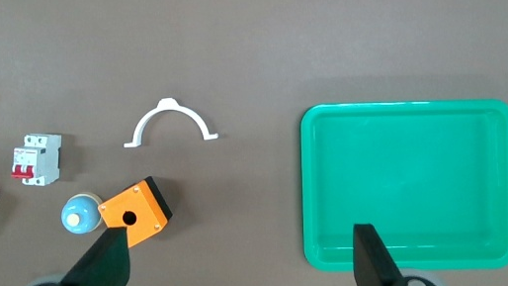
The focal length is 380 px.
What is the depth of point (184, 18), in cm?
62.9
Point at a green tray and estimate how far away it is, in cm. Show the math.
Pixel: (423, 170)
Edge pixels: (407, 102), (411, 266)
Size in pixels = sqrt((411 - 407)^2 + (266 - 102)^2) = 164 px
Real size: about 26.1 cm
Distance from the camera = focal length * real size / size in pixels = 380 * 26.1 / 164 = 60.5 cm
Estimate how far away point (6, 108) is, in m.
0.64
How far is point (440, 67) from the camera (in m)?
0.62
